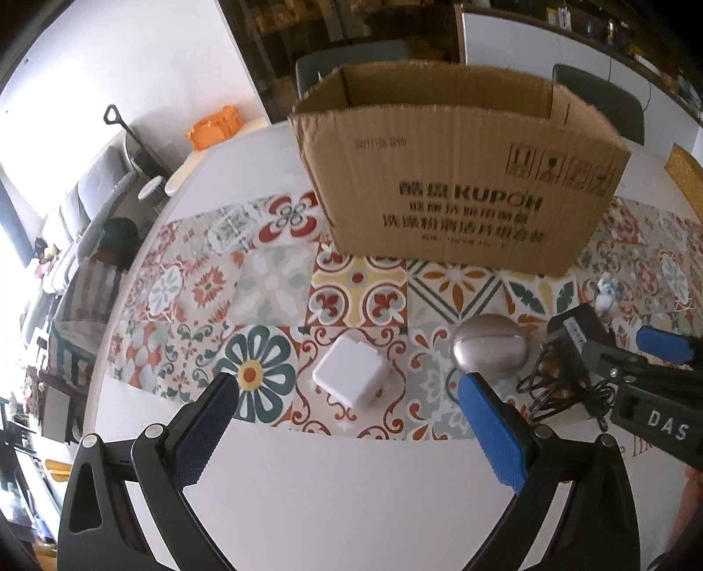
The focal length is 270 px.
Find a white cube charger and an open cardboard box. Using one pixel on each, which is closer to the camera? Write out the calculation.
White cube charger: pixel (350, 378), depth ~ 18.1 cm
Open cardboard box: pixel (462, 176), depth ~ 14.8 cm
Compare the depths: 14.8 < 18.1
Closer to the camera: open cardboard box
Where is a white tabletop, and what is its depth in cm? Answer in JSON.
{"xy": [330, 492], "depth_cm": 16.7}
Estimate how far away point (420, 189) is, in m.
0.170
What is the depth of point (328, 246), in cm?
28.3
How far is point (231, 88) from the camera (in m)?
1.080
